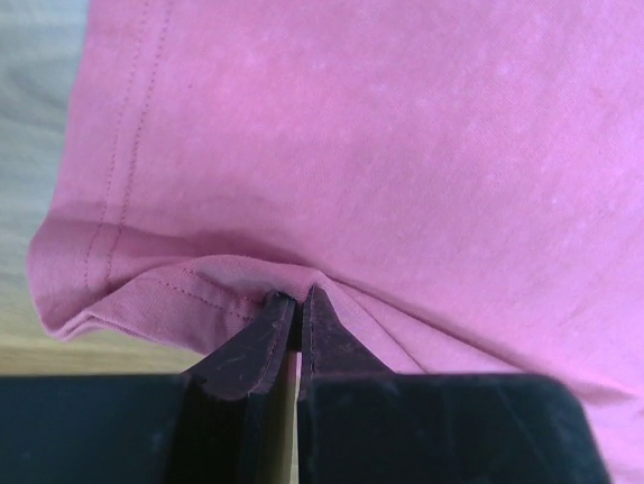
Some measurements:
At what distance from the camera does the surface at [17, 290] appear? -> 15.1 centimeters
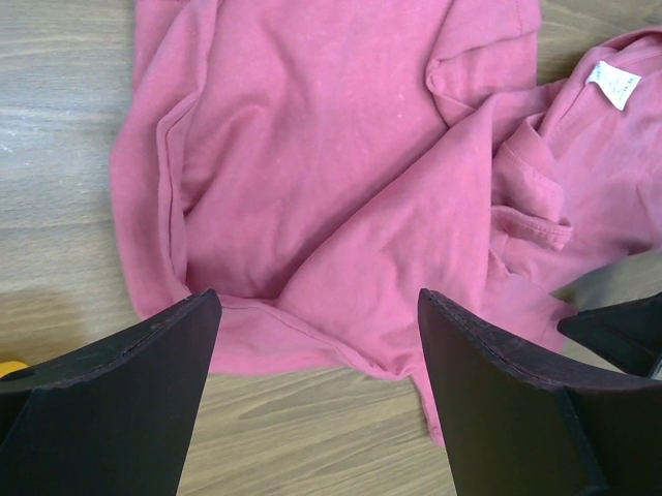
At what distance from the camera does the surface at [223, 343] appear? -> 24.0 centimeters
